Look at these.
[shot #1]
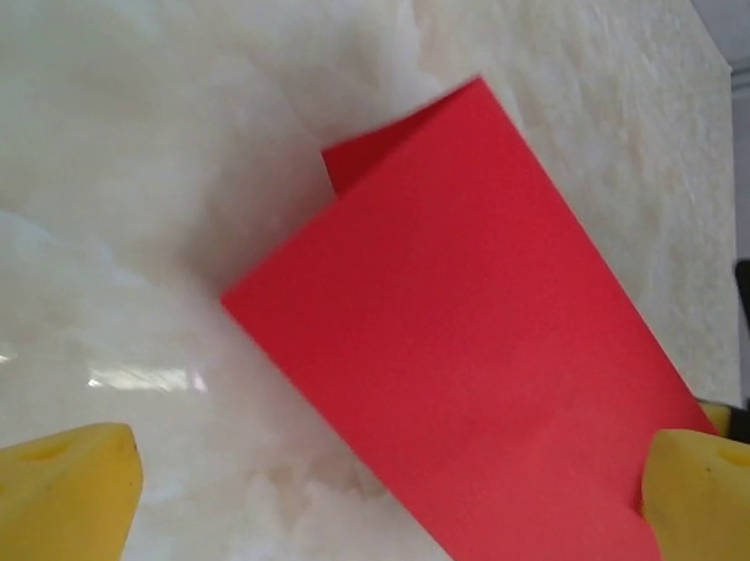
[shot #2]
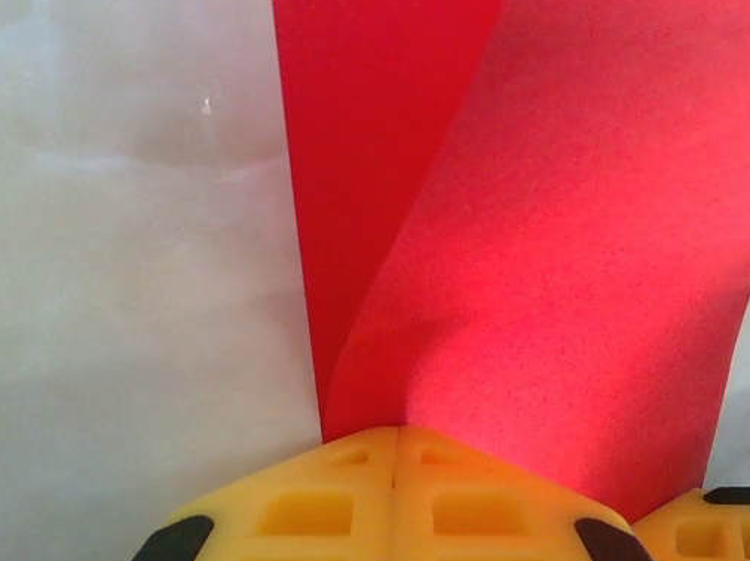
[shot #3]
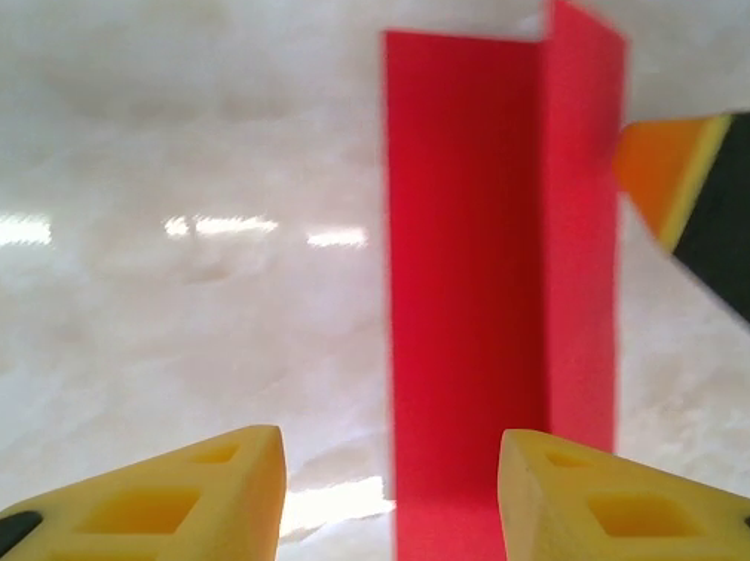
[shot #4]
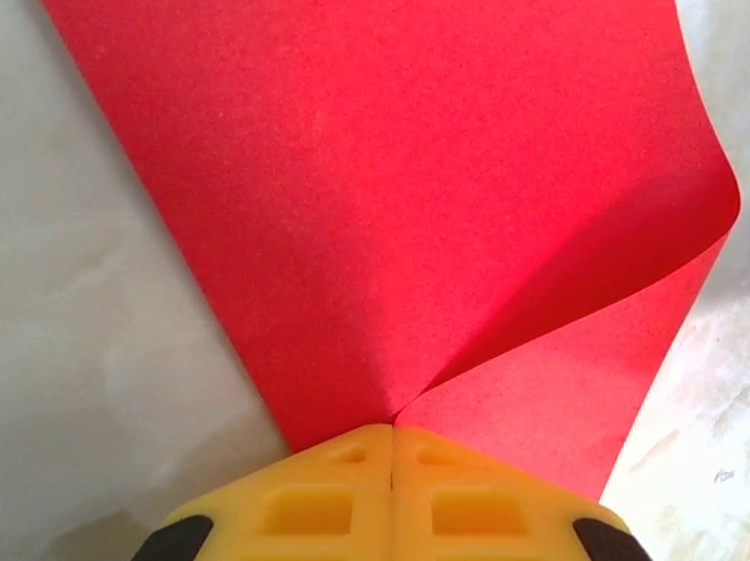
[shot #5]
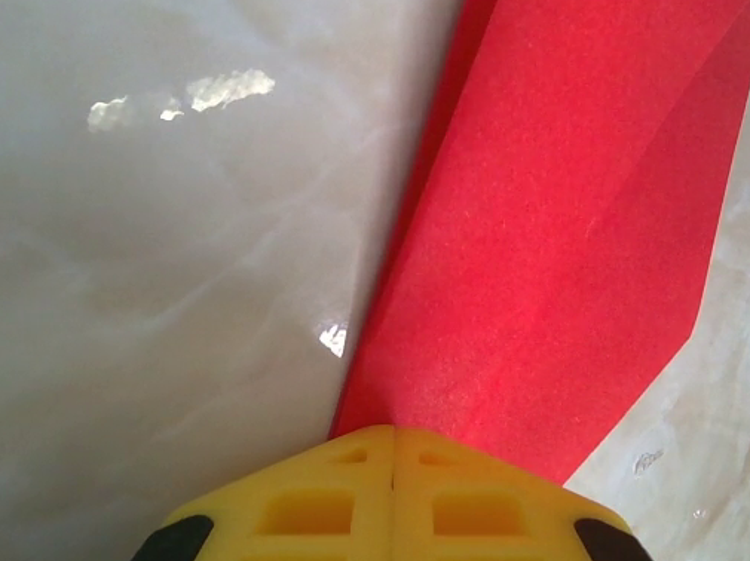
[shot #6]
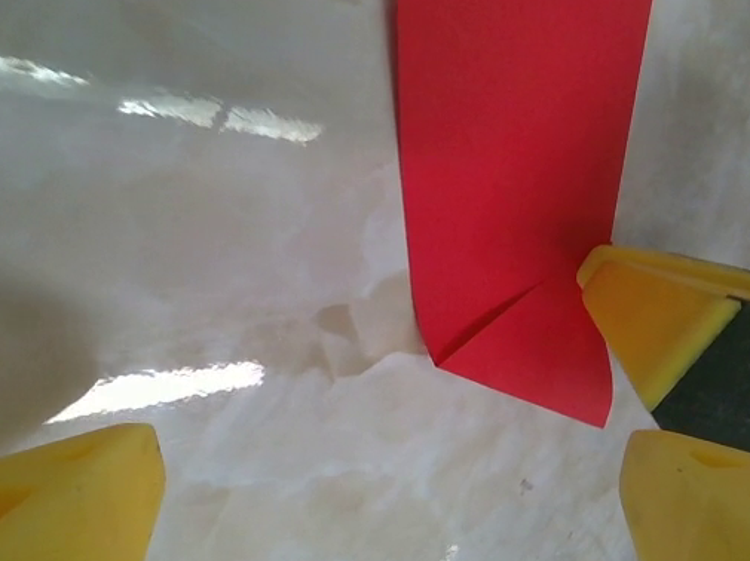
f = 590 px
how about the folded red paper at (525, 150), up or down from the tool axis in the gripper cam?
Up, in the camera frame.
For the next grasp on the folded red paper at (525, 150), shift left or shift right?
The folded red paper at (525, 150)? right.
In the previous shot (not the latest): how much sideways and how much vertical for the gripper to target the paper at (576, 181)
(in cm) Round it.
Just 3 cm to the right and 4 cm up.
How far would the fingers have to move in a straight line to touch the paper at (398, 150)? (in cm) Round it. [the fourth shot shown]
approx 5 cm
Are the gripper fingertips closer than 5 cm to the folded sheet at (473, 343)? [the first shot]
No
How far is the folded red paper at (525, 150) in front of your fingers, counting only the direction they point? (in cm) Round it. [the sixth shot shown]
It's 8 cm.
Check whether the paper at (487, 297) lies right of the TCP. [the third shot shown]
Yes
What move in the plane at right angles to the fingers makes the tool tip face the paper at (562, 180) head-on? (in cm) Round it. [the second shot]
That's 3 cm to the right and 4 cm up.
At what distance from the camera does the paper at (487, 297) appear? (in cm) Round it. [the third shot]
20 cm or so.
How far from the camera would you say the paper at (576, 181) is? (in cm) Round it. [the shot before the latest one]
It's 11 cm away.
